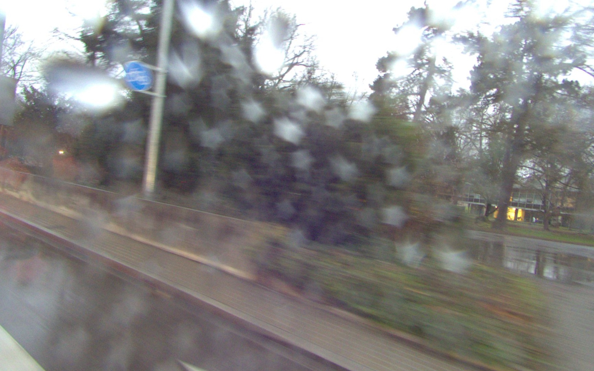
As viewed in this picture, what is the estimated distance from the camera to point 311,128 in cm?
572

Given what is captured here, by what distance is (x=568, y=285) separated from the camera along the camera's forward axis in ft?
25.3

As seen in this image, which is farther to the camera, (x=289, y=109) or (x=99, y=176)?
(x=99, y=176)

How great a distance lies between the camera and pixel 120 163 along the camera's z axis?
1143cm

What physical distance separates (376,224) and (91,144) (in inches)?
391

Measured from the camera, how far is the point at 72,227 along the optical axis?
7.47 metres

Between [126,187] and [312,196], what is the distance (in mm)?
6681

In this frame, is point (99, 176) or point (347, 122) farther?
point (99, 176)

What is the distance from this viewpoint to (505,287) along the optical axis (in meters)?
5.40

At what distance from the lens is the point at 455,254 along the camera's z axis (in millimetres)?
7059

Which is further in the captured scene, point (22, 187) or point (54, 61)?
point (22, 187)

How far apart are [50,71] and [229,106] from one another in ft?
44.2

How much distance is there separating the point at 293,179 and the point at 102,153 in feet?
27.6

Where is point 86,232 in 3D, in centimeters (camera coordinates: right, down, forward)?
(-466, 100, 750)

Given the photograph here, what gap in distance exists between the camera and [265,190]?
6255 millimetres

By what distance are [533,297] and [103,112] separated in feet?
38.0

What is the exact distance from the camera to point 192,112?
31.8ft

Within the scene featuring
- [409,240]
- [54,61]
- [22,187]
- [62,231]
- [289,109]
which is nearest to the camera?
[289,109]

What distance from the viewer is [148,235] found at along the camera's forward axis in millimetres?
6426

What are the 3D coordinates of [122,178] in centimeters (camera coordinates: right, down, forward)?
(-515, -19, 1005)

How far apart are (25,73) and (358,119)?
60.3ft

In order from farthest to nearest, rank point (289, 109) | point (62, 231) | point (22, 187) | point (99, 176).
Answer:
point (99, 176) > point (22, 187) > point (62, 231) > point (289, 109)

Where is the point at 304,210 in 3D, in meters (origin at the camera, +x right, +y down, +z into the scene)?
(0.13, 0.42, 5.92)
